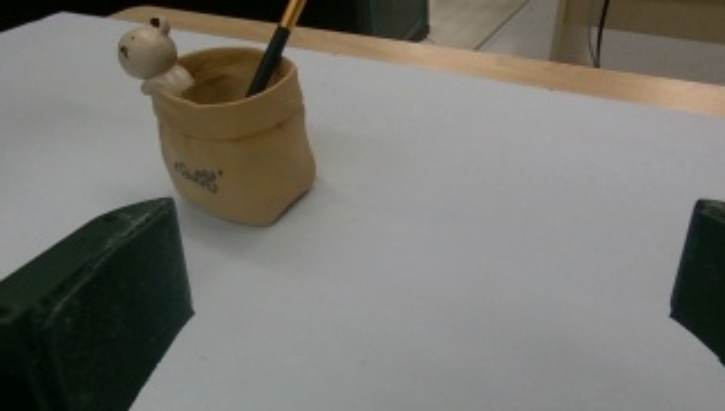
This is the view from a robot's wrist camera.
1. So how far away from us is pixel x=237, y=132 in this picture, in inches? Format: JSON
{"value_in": 10}
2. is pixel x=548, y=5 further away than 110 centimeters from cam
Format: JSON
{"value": true}
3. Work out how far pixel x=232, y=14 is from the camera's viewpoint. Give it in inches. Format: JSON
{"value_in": 61}
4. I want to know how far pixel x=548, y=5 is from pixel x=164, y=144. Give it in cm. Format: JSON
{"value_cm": 272}
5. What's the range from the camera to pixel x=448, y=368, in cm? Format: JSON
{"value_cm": 20}
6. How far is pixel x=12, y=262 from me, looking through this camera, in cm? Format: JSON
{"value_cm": 28}
